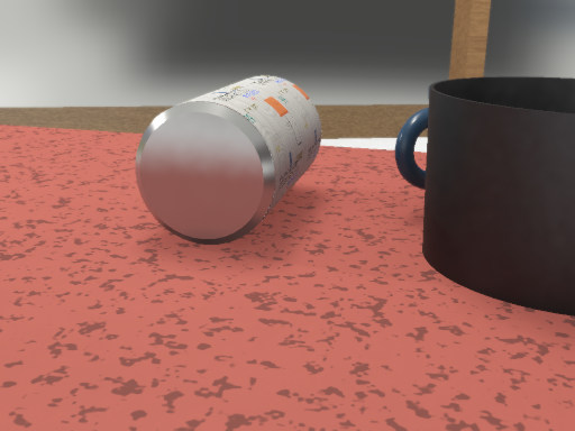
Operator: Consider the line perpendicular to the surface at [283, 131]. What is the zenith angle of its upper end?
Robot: approximately 62°
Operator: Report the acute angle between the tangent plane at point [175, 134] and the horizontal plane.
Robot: approximately 90°
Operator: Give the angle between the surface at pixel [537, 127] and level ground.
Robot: approximately 88°
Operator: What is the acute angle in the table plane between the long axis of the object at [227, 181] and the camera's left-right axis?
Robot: approximately 77°
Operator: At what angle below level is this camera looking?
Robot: approximately 17°
